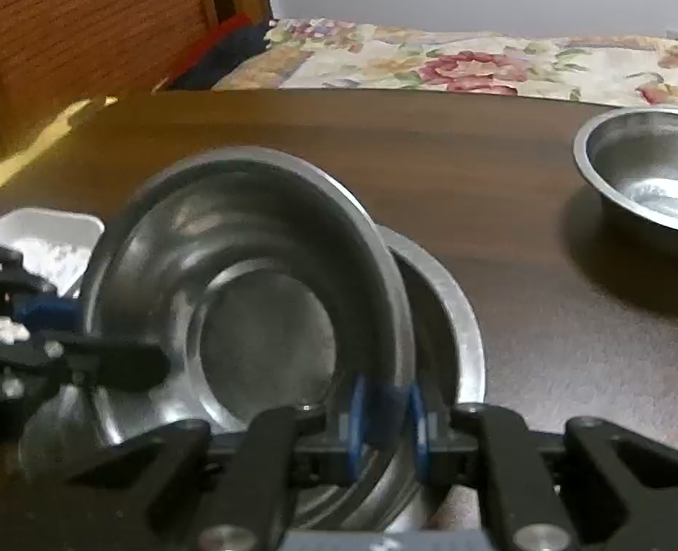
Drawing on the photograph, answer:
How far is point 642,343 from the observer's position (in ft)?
0.689

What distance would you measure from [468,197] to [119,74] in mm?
1084

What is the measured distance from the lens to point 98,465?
8.1cm

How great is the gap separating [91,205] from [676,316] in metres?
0.411

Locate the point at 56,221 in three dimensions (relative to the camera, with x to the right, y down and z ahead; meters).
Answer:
(-0.195, -0.035, 0.330)

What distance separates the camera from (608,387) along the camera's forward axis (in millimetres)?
199

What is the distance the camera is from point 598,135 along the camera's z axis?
0.271 meters

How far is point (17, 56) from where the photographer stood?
0.864m

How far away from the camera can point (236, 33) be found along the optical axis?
135.4cm

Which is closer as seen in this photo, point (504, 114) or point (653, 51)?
point (504, 114)

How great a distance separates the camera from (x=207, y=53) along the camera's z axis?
1.268 metres

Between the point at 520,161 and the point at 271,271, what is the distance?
22.3 centimetres

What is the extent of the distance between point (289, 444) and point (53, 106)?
1.137 meters

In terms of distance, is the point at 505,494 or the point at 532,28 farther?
the point at 532,28

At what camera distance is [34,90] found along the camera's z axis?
0.923 meters

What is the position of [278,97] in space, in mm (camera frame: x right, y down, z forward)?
(-59, -167, 484)

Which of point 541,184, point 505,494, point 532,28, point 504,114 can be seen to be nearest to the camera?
point 505,494

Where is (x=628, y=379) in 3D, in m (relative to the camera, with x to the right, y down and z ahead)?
(0.121, 0.045, 0.199)

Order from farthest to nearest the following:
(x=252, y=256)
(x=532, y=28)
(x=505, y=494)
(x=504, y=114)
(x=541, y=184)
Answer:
(x=532, y=28), (x=504, y=114), (x=541, y=184), (x=252, y=256), (x=505, y=494)

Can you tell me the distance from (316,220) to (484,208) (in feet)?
0.583

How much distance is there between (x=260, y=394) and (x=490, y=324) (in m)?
0.114

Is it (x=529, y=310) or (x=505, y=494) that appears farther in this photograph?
(x=529, y=310)

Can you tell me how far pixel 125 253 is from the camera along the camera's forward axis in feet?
0.561
